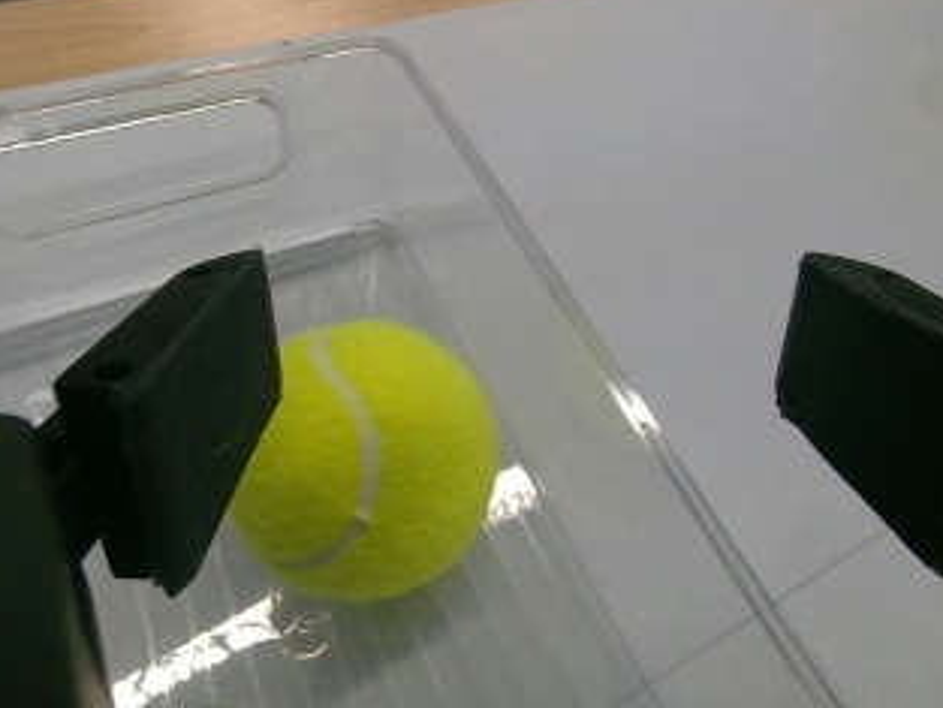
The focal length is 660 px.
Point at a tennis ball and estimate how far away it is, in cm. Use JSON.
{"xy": [366, 486], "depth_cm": 13.6}
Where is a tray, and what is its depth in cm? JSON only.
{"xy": [34, 206], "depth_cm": 23.2}
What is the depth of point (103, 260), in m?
0.224
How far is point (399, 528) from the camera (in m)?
0.140
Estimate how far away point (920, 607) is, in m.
0.198
